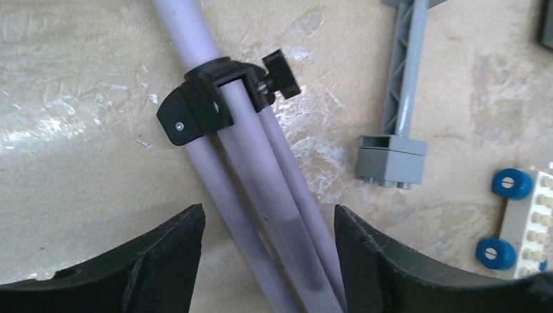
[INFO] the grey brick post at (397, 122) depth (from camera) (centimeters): 20.0
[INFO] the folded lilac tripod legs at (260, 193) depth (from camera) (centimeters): 14.5
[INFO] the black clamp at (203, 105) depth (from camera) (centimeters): 13.8
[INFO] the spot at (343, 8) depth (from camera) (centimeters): 20.5
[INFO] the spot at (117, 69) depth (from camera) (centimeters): 16.1
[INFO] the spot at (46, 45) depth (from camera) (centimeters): 15.0
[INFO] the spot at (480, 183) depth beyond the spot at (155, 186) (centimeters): 9.4
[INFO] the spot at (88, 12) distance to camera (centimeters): 15.5
